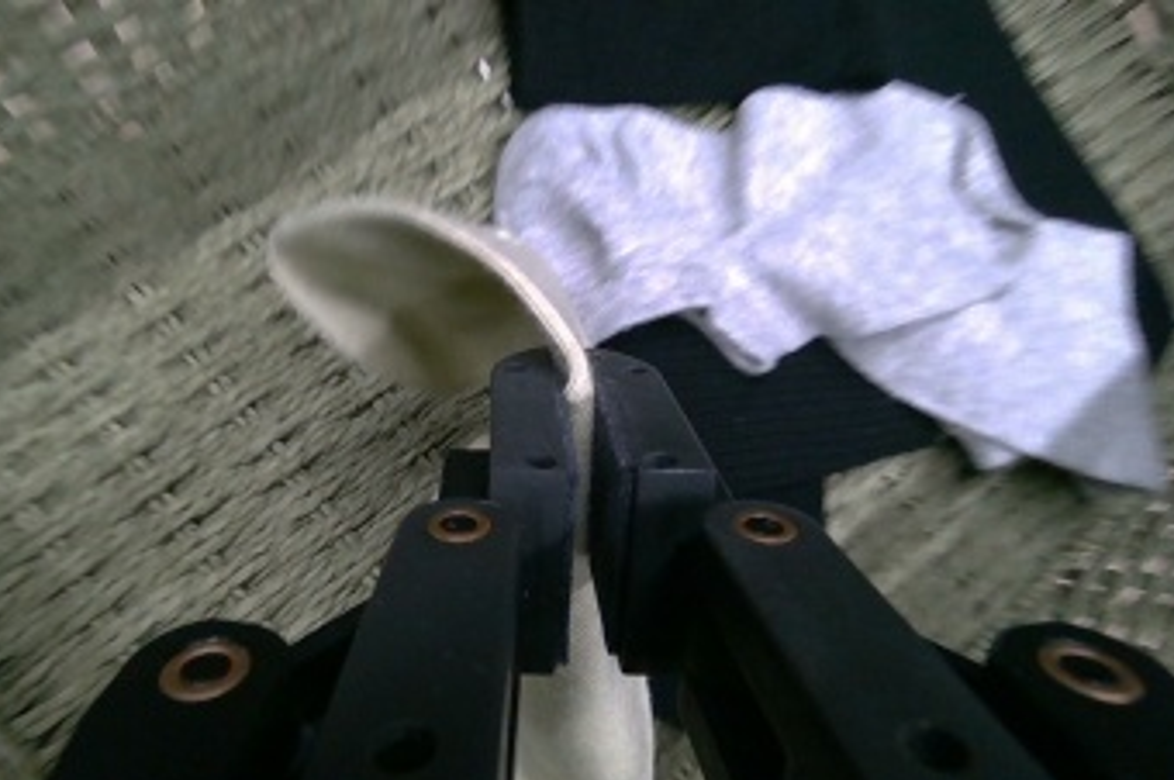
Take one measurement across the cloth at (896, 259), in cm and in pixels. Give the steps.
Actual span ≈ 18.0 cm
Edges: (518, 133), (1141, 341)
Apparent span = sqrt((1141 - 518)^2 + (341 - 133)^2) = 657 px
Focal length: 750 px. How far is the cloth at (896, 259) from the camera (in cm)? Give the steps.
Depth = focal length * actual span / apparent span = 750 * 18.0 / 657 = 20.5 cm
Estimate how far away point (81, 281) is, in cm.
18.2
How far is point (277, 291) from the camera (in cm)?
19.0
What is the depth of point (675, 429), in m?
0.093
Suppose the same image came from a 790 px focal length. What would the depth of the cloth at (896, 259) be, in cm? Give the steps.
Depth = focal length * actual span / apparent span = 790 * 18.0 / 657 = 21.6 cm
